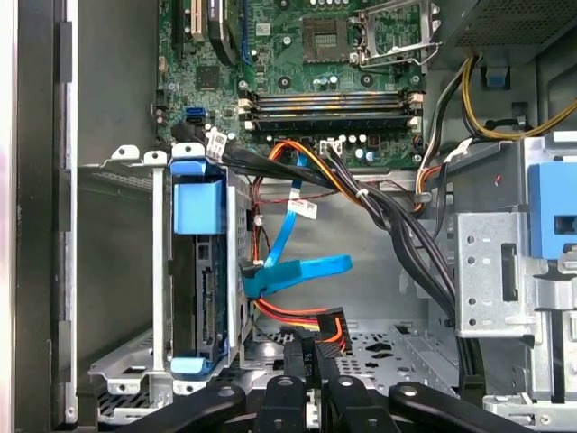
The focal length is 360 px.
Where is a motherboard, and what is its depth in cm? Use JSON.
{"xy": [263, 71], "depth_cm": 33.0}
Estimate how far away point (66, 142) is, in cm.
18.1
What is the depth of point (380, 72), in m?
0.324
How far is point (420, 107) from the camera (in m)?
0.307
